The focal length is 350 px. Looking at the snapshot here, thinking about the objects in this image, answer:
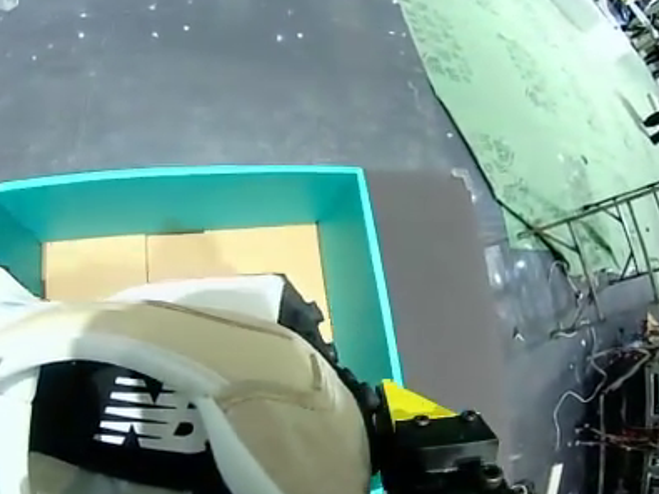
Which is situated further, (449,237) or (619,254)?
(619,254)

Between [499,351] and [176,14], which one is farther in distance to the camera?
[176,14]

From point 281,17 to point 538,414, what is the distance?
2.410 m

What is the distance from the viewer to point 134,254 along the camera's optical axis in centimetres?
36.3

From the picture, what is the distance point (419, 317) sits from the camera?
1.536ft

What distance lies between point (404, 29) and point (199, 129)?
4.687 feet

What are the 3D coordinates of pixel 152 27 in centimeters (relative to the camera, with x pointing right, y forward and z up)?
(-81.3, 122.9, 98.9)

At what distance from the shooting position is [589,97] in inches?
105.94

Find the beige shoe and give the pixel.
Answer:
[145, 389]

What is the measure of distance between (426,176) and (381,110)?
45.21 inches

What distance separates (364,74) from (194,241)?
1501 millimetres

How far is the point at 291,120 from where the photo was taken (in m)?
1.370

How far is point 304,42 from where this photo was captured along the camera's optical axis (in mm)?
1519

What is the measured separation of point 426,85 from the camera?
173.0 cm

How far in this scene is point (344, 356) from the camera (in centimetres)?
38.7

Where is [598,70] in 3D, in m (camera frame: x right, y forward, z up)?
(3.382, 3.138, 2.307)

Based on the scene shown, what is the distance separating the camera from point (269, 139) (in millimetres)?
1313
